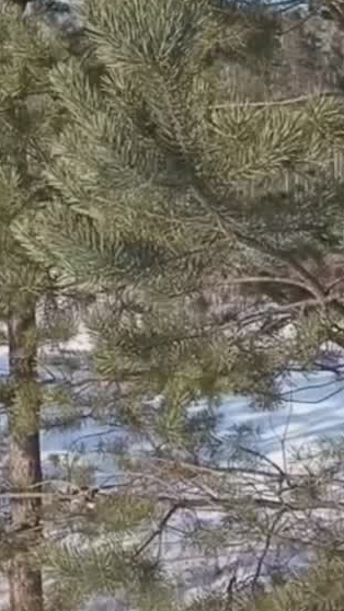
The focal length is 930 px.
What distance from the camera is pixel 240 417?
314 inches

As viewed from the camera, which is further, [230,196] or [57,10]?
[57,10]

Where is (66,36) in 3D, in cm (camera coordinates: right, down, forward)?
(-38, -97, 331)

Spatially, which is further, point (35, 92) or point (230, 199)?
point (35, 92)

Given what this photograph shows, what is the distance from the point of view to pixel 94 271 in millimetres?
1988

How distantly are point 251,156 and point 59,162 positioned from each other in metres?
0.67

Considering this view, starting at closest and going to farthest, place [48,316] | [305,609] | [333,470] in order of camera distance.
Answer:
[305,609] < [333,470] < [48,316]

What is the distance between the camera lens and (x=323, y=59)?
11.4ft

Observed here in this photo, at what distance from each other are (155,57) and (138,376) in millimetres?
1320

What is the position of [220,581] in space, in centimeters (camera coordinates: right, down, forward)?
(21, 117, 407)

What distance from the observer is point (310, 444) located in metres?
3.39

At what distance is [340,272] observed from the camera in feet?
8.36

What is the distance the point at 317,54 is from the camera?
3.49 m

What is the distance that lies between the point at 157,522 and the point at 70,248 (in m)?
1.27

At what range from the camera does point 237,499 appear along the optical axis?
8.97 ft

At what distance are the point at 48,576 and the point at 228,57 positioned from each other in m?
1.81

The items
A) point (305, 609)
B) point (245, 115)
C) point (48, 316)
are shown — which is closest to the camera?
point (245, 115)

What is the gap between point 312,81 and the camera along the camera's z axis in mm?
3460

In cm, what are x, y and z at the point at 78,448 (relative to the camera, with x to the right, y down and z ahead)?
(-34, 52, 351)

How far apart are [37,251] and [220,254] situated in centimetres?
47

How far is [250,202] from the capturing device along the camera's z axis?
181cm

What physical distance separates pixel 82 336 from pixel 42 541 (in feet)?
2.32

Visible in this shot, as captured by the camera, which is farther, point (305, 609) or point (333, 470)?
point (333, 470)
